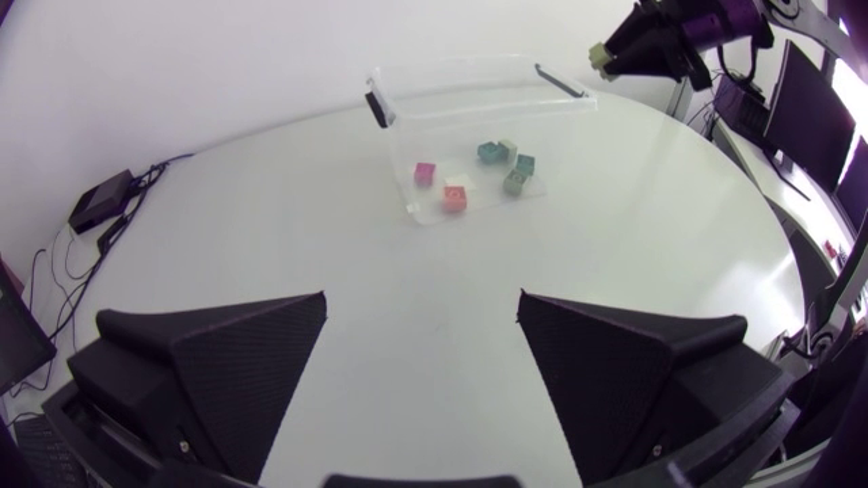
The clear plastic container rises 17.9 cm from the table.
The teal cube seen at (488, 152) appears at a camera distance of 35.4 cm.
